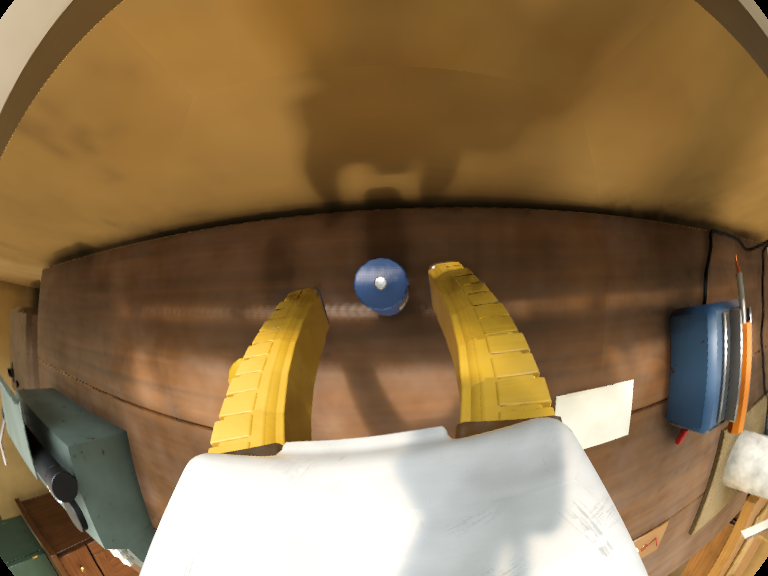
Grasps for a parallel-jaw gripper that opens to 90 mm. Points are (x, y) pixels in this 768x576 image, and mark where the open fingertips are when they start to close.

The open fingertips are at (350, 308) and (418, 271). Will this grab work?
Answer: Yes

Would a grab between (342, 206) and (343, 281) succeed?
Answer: No

